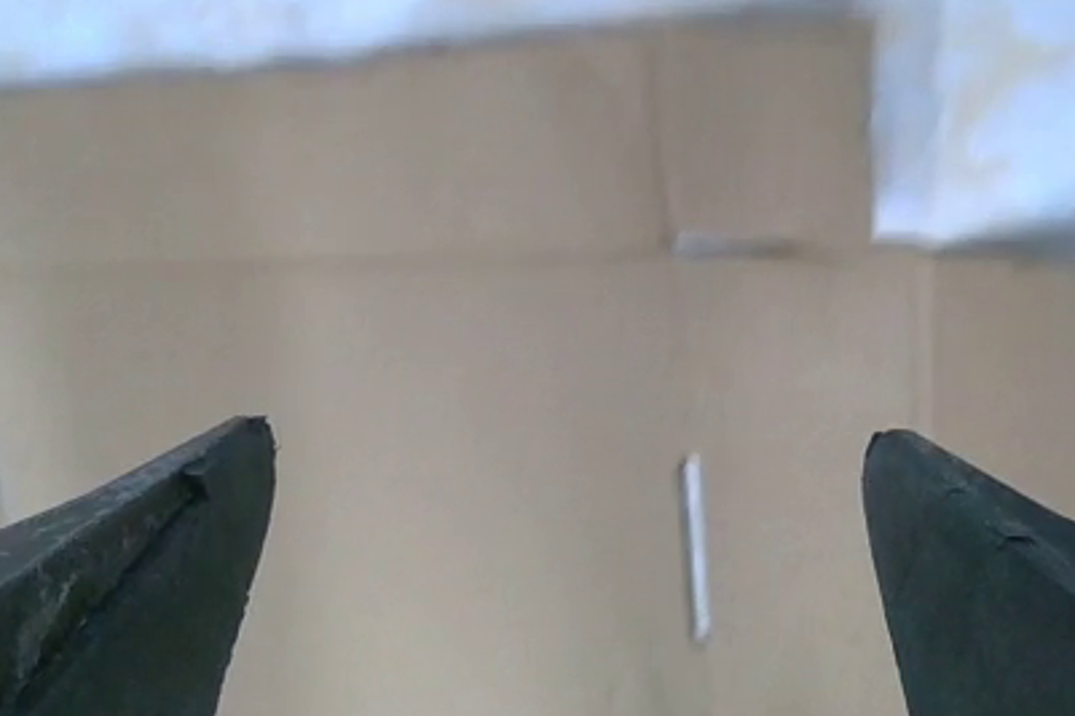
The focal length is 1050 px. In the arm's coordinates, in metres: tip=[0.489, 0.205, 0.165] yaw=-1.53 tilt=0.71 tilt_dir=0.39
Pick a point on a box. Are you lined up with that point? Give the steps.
Box: at (561, 315)
Spot straight below the gripper: (709, 277)
Gap right in the picture ≈ -0.042 m
Gap up in the picture ≈ -0.013 m
Picture right, in the arm's axes = (cos(yaw), sin(yaw)) = (cos(-1.53), sin(-1.53)) = (0.041, -0.999)
Picture up, in the arm's axes = (-sin(yaw), cos(yaw)) = (0.999, 0.041)
Move = gap right × picture right + gap up × picture up = -0.042 × (0.041, -0.999) + (-0.013) × (0.999, 0.041) = (-0.015, 0.041) m
New position = tip + move = (0.489, 0.205) + (-0.015, 0.041) = (0.474, 0.246) m
Length of the move = √((-0.015)² + 0.041²) = 0.044 m
Lined up (within 0.02 m)? 0.044 ≥ 0.02, so no
